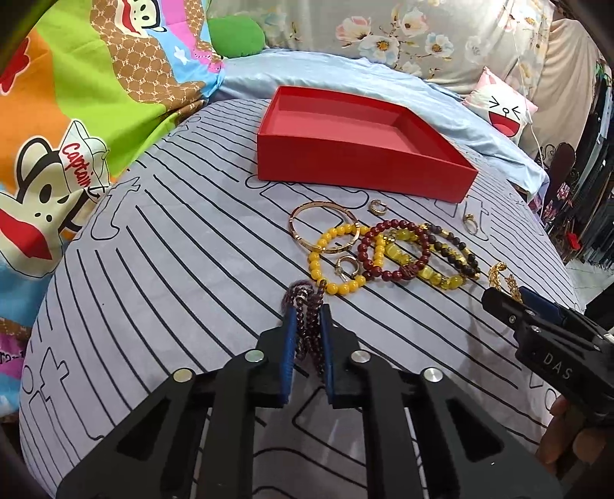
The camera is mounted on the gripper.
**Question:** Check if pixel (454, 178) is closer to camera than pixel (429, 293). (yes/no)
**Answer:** no

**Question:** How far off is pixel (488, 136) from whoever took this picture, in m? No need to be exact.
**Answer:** 0.50 m

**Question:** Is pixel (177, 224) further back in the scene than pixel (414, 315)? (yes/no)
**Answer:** yes

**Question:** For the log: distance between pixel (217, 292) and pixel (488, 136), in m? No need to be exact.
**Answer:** 0.80 m

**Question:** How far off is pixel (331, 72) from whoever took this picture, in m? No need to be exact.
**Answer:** 0.59 m

